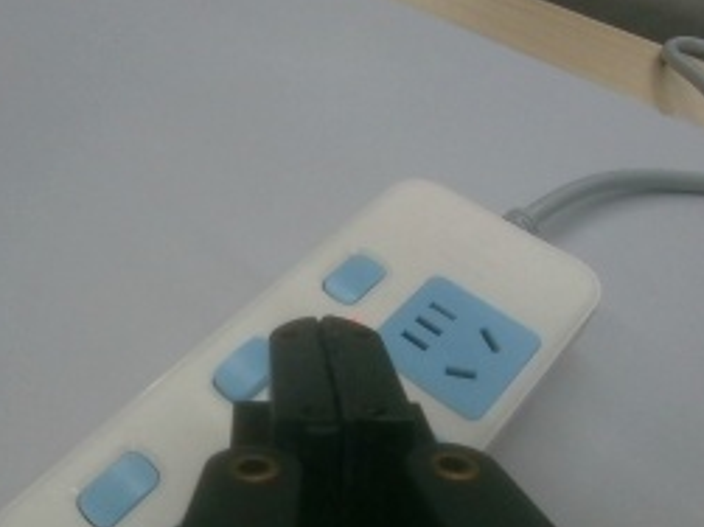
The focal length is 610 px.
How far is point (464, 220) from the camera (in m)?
0.185
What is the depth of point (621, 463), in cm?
16.9
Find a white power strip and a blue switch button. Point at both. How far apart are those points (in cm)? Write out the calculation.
White power strip: at (475, 298), depth ≈ 16.6 cm
Blue switch button: at (119, 489), depth ≈ 13.5 cm
Gap across the image ≈ 10.0 cm
Depth gap = 16.6 - 13.5 = 3.1 cm
Distance = sqrt(gap across the image^2 + depth gap^2) = sqrt(10.0^2 + 3.1^2) = 10.5 cm
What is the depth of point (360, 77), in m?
0.277
